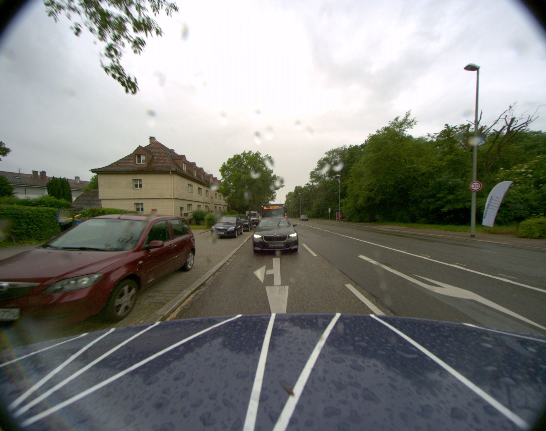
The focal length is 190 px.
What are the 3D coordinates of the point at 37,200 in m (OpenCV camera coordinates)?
(-24.87, -1.84, 20.19)

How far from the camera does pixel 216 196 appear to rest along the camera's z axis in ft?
130

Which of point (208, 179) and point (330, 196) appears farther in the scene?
point (330, 196)

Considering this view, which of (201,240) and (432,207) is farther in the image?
(432,207)

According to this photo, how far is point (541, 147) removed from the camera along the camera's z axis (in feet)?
112

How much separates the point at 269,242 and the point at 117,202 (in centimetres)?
2218

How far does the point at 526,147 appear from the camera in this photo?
28756mm

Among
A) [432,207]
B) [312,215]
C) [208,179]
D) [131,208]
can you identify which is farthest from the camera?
[312,215]

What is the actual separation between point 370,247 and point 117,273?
9.31 meters

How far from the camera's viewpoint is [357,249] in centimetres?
873

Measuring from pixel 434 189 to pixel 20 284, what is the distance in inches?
1021

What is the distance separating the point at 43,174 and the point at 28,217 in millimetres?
51174

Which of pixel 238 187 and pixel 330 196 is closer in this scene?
pixel 238 187

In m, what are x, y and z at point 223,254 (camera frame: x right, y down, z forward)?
(-2.15, 1.59, 8.20)

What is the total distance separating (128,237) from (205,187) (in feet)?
94.6

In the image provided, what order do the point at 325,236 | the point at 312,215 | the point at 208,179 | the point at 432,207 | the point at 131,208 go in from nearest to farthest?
the point at 325,236, the point at 432,207, the point at 131,208, the point at 208,179, the point at 312,215

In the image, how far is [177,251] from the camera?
14.5 ft

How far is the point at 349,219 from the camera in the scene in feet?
135

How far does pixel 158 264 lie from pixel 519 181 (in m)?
24.6

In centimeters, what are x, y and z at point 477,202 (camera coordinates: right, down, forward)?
(1742, -127, 1641)

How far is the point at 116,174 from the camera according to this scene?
20.8m

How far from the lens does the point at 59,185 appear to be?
27.9 meters

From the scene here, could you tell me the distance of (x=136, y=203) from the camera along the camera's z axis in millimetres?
21364
